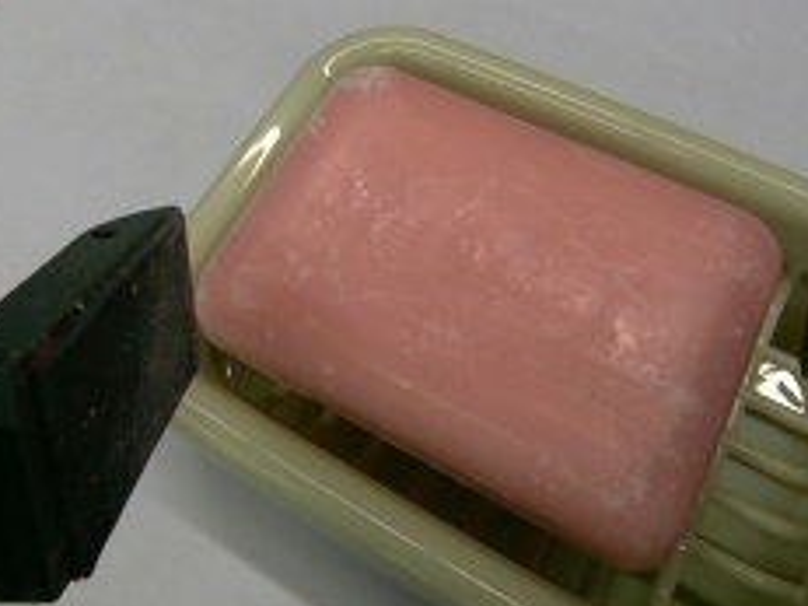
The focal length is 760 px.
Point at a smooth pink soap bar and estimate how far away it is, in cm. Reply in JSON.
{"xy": [484, 285], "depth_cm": 10.8}
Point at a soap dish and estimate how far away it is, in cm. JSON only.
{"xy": [799, 558], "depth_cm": 11.1}
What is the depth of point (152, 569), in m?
0.135
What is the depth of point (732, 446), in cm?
12.3
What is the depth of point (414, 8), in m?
0.192
